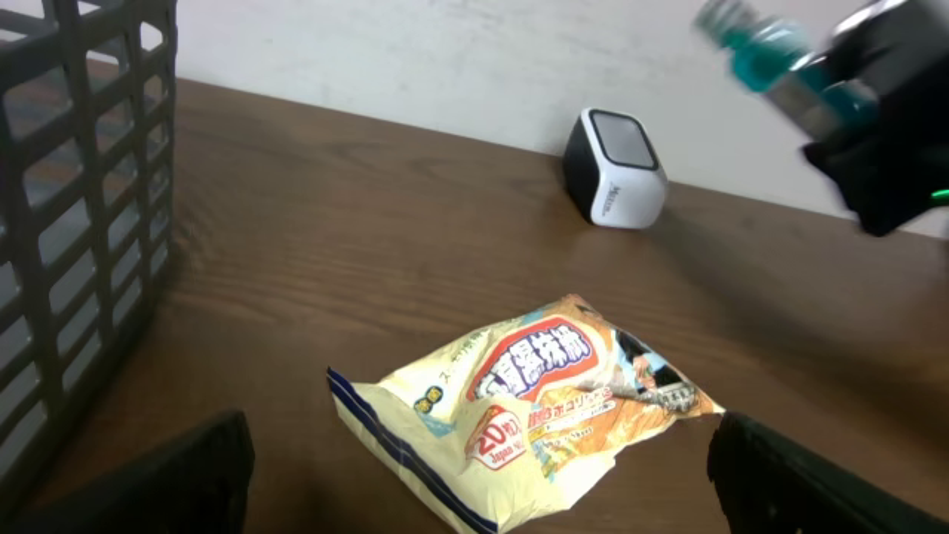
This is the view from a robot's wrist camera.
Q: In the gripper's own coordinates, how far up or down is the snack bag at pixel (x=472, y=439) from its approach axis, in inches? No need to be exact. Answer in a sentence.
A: For the arm to point straight at the snack bag at pixel (x=472, y=439), its up/down shift in the gripper's own frame is 4 in down.
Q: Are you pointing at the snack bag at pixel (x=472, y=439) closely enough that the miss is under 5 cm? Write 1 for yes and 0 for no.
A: 0
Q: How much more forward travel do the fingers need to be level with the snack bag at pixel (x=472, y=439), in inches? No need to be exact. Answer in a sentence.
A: The snack bag at pixel (x=472, y=439) lies ahead of the gripper tips, along the gripper axis, by 4 in.
